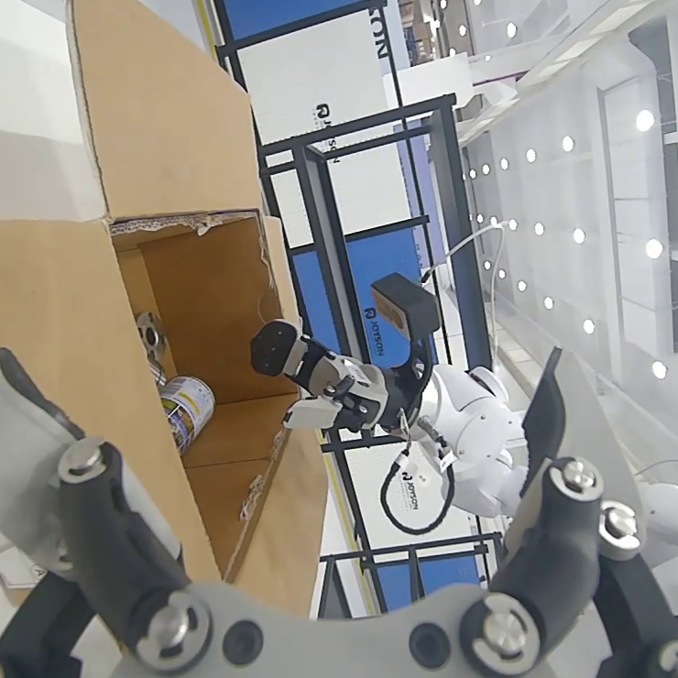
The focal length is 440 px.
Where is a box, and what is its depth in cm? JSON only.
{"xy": [183, 244], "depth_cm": 51.5}
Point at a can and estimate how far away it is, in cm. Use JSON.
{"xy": [187, 401], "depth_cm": 44.6}
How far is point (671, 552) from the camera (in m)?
0.54
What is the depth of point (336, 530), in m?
3.26
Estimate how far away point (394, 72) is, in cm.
285.9
